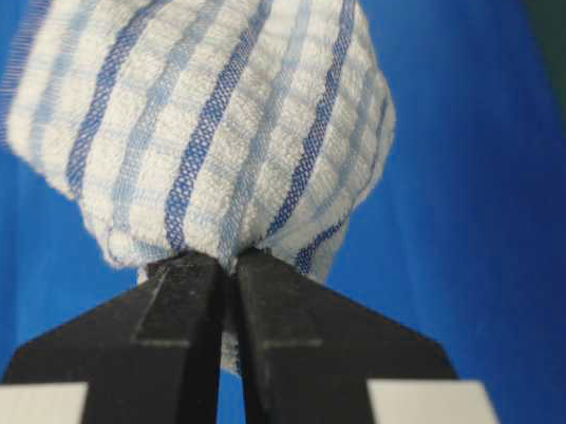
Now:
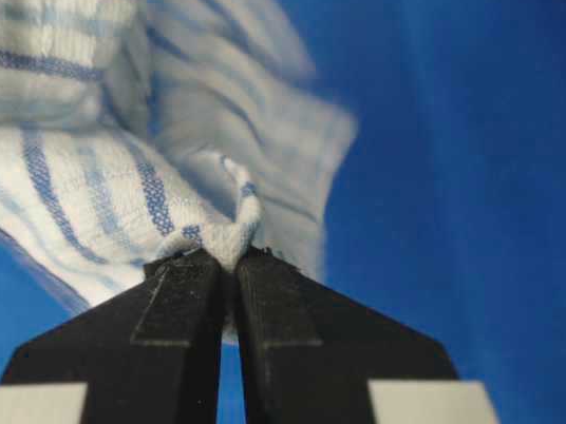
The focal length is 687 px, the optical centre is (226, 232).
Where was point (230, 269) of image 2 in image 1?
moved
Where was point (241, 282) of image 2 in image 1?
on the gripper
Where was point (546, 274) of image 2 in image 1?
[521, 408]
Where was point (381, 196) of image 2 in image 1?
hidden
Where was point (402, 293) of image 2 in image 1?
hidden
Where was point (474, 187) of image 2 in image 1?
[461, 329]
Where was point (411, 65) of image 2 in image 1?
[410, 226]
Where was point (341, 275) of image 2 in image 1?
hidden
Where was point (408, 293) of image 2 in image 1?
hidden
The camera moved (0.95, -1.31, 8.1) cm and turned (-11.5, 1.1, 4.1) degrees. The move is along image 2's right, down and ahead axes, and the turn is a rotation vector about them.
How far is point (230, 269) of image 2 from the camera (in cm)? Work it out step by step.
Match in image 1: it moved, so can't triangulate
Estimated depth ≈ 13.6 cm
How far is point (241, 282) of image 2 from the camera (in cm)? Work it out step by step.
Match in image 1: it moves with the camera, so can't triangulate
Estimated depth ≈ 12.5 cm
